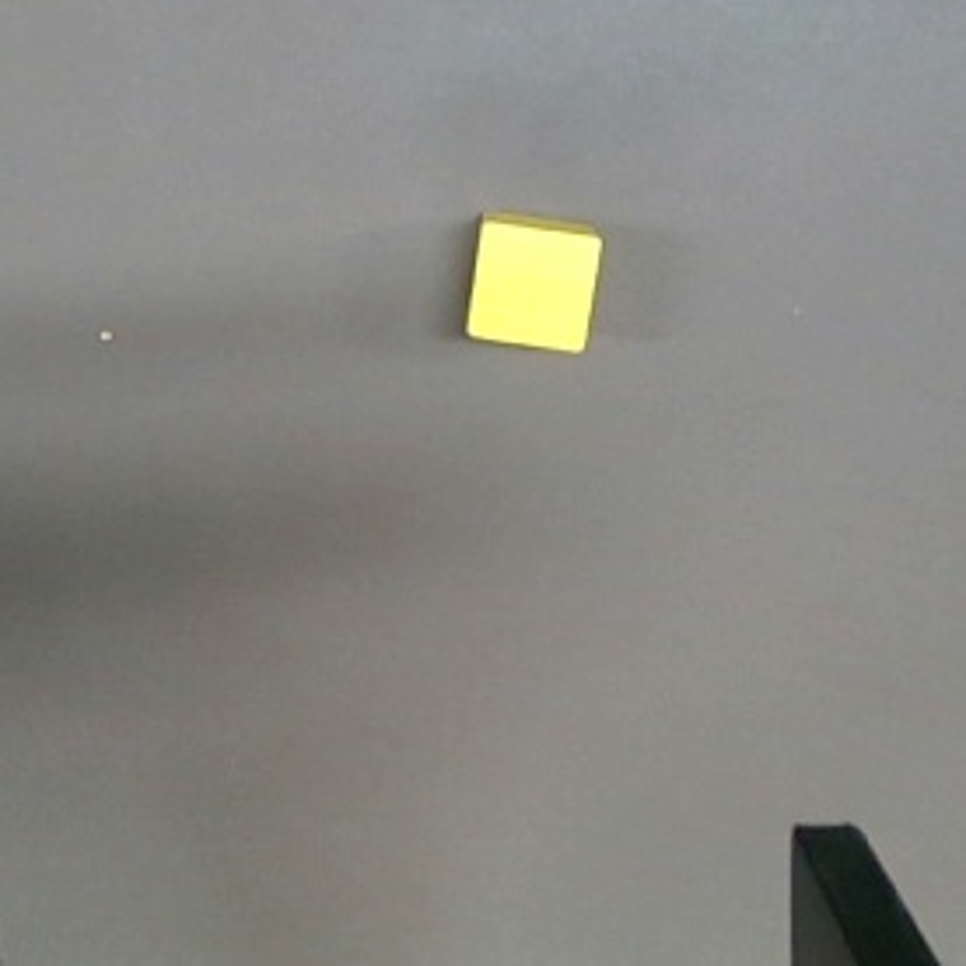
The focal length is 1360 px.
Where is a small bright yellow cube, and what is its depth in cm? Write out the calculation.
Location: (533, 260)
Edges: (526, 343), (544, 218)
Apparent span = sqrt((544 - 526)**2 + (343 - 218)**2) = 126 px
Actual span ~ 5.2 cm
Distance from the camera = focal length * actual span / apparent span = 1360 * 5.2 / 126 = 56.1 cm
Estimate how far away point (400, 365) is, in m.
0.618
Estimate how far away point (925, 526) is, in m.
0.631
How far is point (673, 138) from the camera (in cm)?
59.7
